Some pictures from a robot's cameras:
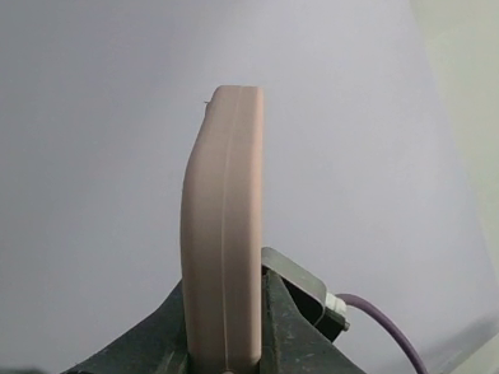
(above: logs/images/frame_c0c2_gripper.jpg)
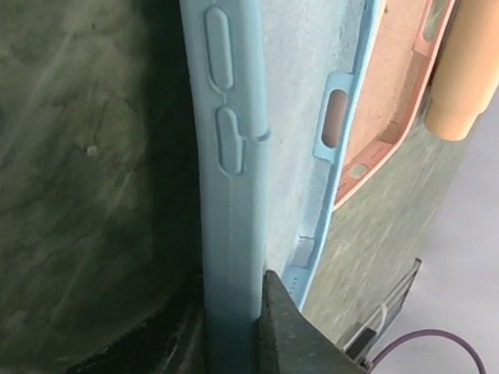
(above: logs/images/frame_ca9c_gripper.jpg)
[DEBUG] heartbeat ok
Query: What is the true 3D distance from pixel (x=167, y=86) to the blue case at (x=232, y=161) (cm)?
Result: 2.0 centimetres
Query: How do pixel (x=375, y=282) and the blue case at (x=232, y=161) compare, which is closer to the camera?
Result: the blue case at (x=232, y=161)
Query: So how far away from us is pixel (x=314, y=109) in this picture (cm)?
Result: 14.7 centimetres
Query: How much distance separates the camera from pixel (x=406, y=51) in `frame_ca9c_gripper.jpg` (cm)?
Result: 20.9 centimetres
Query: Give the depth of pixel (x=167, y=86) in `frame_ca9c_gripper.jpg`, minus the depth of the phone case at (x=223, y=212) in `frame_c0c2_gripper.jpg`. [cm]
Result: 2.0 centimetres
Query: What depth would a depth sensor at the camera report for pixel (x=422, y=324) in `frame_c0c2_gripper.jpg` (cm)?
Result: 88.6 centimetres
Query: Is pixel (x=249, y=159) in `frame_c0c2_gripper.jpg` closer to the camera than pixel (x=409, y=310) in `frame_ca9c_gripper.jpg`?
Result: yes
